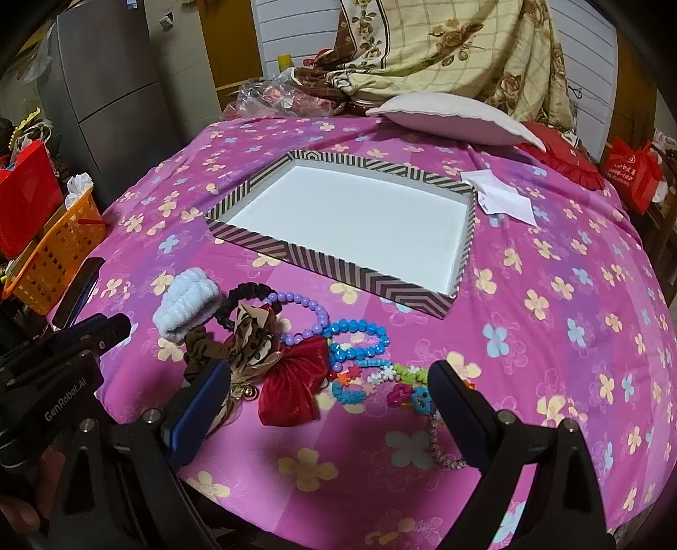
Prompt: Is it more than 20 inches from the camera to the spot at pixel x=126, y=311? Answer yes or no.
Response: no

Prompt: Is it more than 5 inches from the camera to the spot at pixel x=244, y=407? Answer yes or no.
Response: yes

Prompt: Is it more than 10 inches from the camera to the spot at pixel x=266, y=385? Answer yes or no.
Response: no

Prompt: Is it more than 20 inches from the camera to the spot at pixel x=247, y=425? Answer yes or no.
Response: no

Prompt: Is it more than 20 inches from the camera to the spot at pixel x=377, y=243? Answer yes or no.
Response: no

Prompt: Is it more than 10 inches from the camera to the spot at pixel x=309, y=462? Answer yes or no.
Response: no

